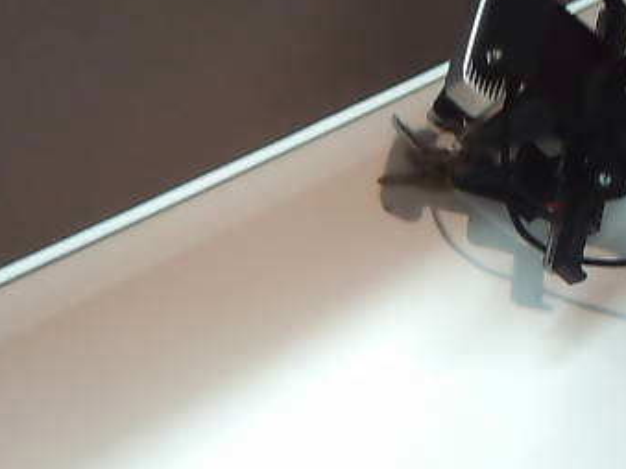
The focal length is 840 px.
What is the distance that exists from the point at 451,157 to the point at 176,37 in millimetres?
200

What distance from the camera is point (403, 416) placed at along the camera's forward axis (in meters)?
0.396

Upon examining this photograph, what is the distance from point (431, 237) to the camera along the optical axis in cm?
48.1

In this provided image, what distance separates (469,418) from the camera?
1.298 ft

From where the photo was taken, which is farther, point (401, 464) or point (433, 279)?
point (433, 279)

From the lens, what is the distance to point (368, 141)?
540 millimetres

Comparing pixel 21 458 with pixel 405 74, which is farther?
pixel 405 74

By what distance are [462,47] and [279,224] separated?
0.514 ft

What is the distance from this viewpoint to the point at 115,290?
0.447 meters

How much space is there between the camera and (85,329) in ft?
1.404

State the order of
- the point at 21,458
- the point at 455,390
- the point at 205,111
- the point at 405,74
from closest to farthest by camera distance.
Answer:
the point at 21,458, the point at 455,390, the point at 205,111, the point at 405,74

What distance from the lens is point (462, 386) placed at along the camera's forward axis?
0.408 meters

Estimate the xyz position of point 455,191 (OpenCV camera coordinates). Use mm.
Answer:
(87, -27, 509)

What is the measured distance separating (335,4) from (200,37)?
87mm

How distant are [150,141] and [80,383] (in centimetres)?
12.7

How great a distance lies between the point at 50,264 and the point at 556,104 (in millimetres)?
275

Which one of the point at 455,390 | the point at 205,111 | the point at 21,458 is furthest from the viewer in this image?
the point at 205,111

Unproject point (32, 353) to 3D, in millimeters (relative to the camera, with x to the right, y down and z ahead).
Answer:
(-137, 59, 417)

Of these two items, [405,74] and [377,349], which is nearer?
[377,349]

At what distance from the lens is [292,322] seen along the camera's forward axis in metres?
0.434

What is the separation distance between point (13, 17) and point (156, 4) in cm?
6.7

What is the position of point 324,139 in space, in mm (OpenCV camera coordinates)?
(7, -61, 540)

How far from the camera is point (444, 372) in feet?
1.358
